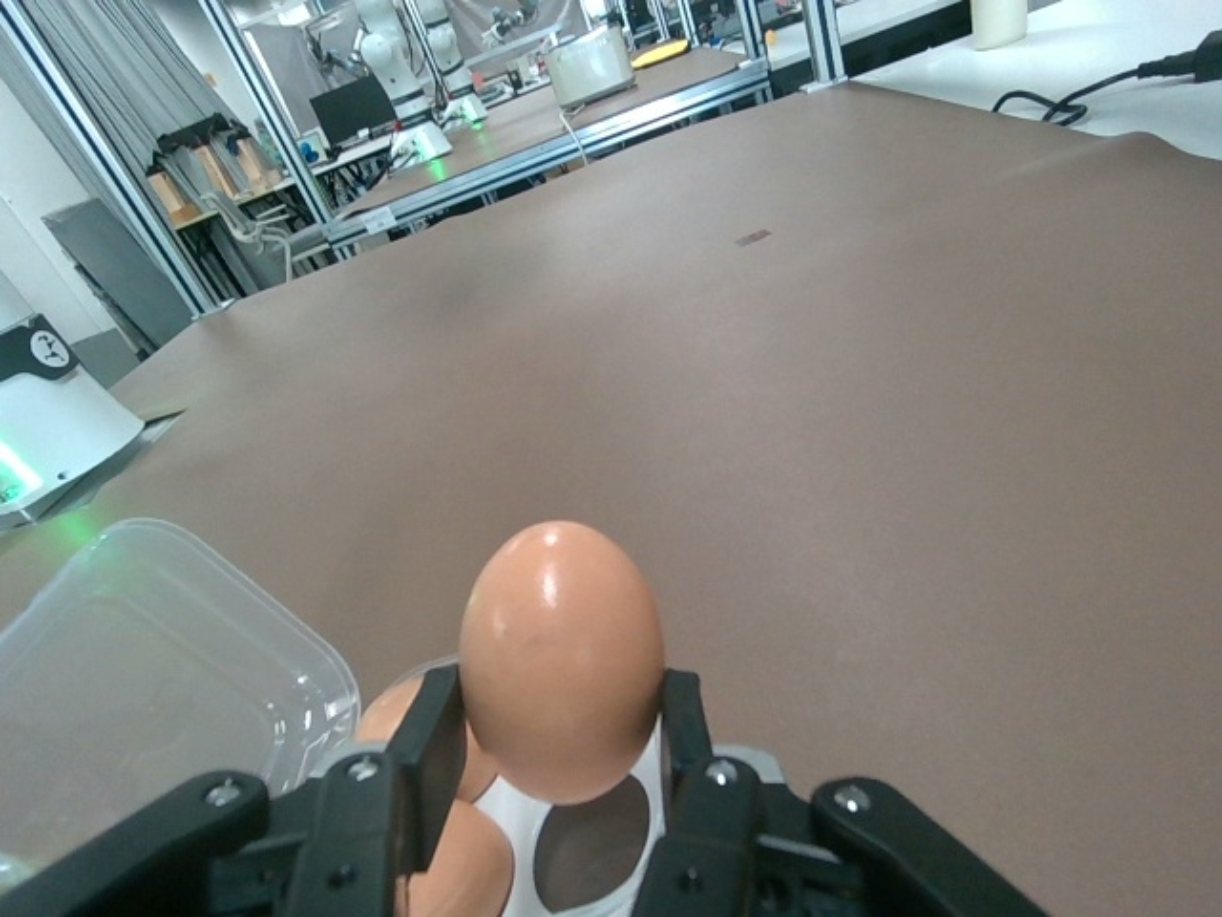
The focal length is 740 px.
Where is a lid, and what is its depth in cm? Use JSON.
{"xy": [155, 669], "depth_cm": 20.8}
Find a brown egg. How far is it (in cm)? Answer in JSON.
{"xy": [562, 660], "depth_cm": 13.8}
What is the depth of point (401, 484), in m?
0.472
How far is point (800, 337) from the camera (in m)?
0.462
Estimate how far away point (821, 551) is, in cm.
29.7
